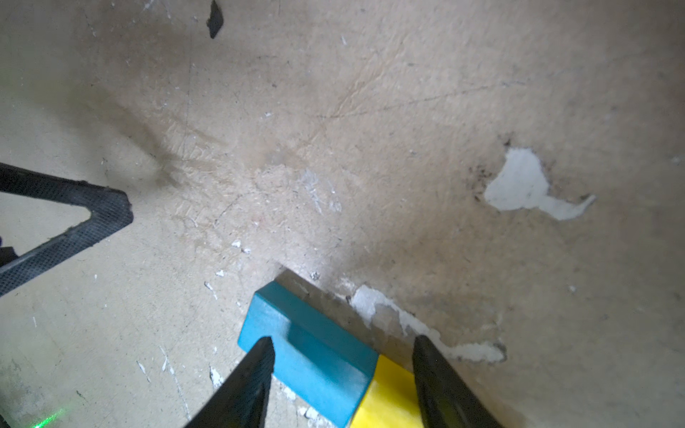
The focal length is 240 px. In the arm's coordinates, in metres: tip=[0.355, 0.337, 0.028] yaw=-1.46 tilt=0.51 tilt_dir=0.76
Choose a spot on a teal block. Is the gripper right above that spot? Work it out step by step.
Teal block: at (296, 325)
Going straight down, the gripper lands at: (345, 343)
Offset right in the image: about -0.021 m
Offset up in the image: about 0.005 m
Image right, in the arm's axes = (cos(yaw), sin(yaw)) = (cos(-1.46), sin(-1.46)) = (0.111, -0.994)
Image up, in the arm's axes = (-sin(yaw), cos(yaw)) = (0.994, 0.111)
Move = offset right * image right + offset up * image up = -0.021 * (0.111, -0.994) + 0.005 * (0.994, 0.111) = (0.003, 0.021) m
New position = tip + move = (0.355, 0.337) + (0.003, 0.021) = (0.358, 0.358) m
Distance to move = sqrt(0.003^2 + 0.021^2) = 0.021 m
Lined up (within 0.02 m)? 0.021 >= 0.02, so no
